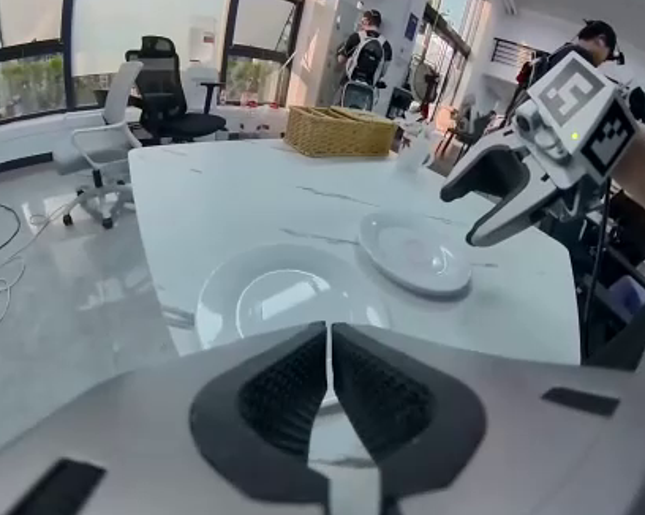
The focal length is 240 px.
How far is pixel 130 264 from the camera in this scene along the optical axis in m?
1.074

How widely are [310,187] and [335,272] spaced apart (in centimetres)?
19.3

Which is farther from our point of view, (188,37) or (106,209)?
(188,37)

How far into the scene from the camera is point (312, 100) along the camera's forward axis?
8.092 ft

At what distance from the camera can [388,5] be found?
2.181 m

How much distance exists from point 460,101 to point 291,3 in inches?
151.72

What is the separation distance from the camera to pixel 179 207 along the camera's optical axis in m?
0.269

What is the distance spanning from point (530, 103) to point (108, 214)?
1.845 meters

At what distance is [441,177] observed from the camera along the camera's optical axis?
1.968 ft

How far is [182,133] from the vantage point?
4.591 feet

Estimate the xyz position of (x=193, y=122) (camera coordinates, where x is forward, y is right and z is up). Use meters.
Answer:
(1.522, -1.024, 1.011)

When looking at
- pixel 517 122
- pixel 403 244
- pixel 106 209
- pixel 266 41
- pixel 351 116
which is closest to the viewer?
pixel 517 122

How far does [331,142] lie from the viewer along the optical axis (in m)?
0.502

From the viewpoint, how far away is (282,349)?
0.310ft

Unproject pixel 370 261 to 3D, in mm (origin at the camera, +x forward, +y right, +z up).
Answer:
(275, 55, -5)

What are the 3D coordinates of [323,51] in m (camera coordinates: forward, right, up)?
(2.069, 0.005, 2.326)

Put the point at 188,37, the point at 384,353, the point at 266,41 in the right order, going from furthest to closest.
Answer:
the point at 266,41
the point at 188,37
the point at 384,353

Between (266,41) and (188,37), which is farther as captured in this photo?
(266,41)

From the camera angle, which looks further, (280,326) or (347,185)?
(347,185)

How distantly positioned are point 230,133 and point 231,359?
2804 millimetres

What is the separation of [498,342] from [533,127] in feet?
0.703

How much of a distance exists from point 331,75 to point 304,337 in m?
3.055

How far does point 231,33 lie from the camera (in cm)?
184.3
